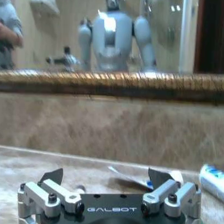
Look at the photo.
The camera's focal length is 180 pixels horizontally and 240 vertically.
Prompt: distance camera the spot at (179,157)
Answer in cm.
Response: 45.2

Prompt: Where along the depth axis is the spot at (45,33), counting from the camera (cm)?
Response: 214.0

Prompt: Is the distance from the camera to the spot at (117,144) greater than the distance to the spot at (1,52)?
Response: No

